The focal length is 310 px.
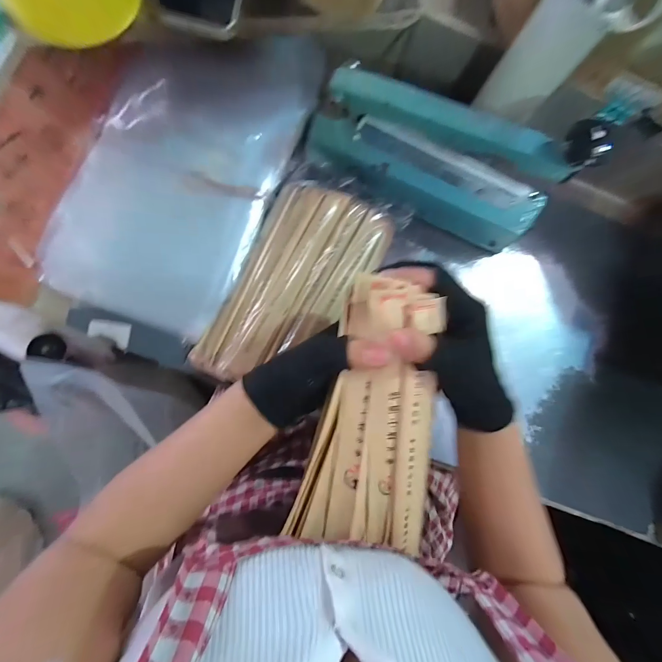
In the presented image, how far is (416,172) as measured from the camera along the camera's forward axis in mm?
381

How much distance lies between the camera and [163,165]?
0.392 meters

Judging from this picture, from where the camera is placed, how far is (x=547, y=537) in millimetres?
288

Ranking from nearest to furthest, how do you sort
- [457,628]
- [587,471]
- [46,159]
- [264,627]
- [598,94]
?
[264,627] < [457,628] < [46,159] < [598,94] < [587,471]

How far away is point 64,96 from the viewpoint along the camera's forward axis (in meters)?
0.337

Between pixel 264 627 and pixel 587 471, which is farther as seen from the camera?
pixel 587 471

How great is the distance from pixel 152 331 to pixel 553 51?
524mm

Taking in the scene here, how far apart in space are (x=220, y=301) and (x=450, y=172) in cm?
32.2

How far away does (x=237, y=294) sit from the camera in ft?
1.289

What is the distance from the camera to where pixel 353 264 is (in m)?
0.387

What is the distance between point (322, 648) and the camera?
171mm

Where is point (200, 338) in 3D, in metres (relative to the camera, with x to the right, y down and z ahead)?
(-0.167, 0.010, 0.400)

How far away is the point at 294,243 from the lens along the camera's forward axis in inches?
15.42

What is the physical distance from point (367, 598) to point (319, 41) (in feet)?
1.971

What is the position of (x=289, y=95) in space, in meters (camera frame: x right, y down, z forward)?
(-0.057, -0.326, 0.433)

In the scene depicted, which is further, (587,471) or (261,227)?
(587,471)

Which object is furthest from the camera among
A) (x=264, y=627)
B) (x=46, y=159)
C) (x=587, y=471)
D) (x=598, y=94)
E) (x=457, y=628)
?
(x=587, y=471)

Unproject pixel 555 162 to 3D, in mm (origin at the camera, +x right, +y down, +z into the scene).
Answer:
(229, -171, 318)

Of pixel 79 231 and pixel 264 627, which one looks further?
pixel 79 231

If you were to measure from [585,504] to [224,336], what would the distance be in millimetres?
663

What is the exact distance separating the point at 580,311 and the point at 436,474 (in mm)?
316

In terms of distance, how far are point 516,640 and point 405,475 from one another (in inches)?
4.53

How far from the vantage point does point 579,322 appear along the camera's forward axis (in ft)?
1.502
